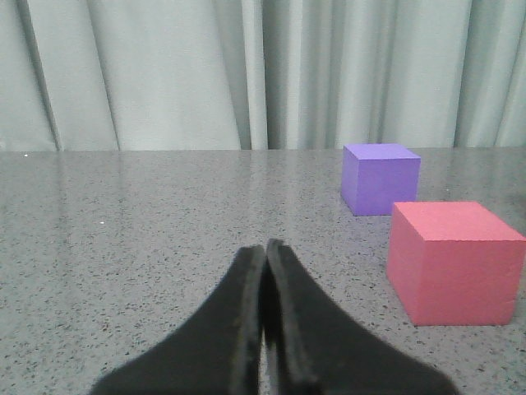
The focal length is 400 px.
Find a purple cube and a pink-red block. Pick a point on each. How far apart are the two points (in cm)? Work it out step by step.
Purple cube: pixel (379, 172), depth ≈ 39.3 cm
Pink-red block: pixel (455, 259), depth ≈ 23.6 cm
Gap in the image plane ≈ 5.3 cm
Depth gap = 39.3 − 23.6 = 15.7 cm
Straight-line distance = √(gap in the image plane² + depth gap²) = √(5.3² + 15.7²) = 16.6 cm
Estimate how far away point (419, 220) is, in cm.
25.9
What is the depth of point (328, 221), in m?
0.40
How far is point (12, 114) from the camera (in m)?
0.63
